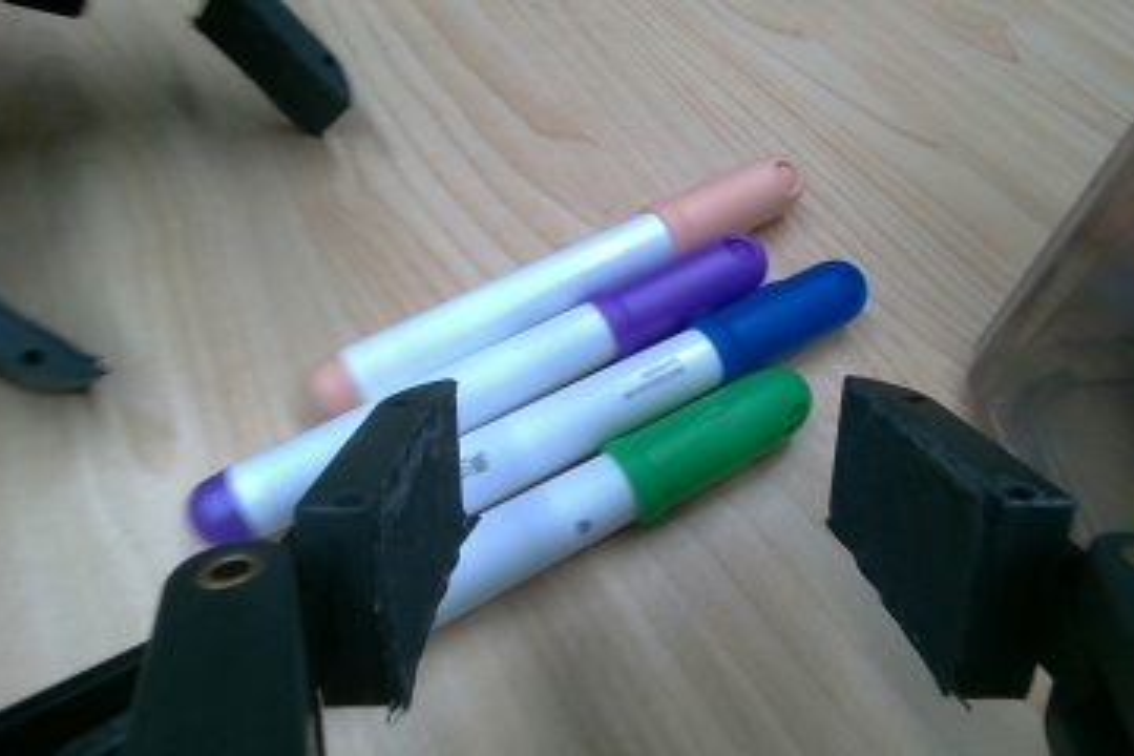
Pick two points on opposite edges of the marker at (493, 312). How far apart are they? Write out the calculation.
Real span ≈ 13.1 cm
Endpoints: (311, 396), (798, 173)
Span in pixels = √((798 − 311)² + (396 − 173)²) = 536 px
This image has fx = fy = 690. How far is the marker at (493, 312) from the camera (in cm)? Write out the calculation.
Distance = focal length × real span / span in pixels = 690 × 13.1 / 536 = 16.9 cm
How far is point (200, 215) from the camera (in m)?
0.178
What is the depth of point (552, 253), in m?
0.162
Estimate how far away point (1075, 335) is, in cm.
12.3
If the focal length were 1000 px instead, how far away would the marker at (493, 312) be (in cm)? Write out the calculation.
Distance = focal length × real span / span in pixels = 1000 × 13.1 / 536 = 24.4 cm
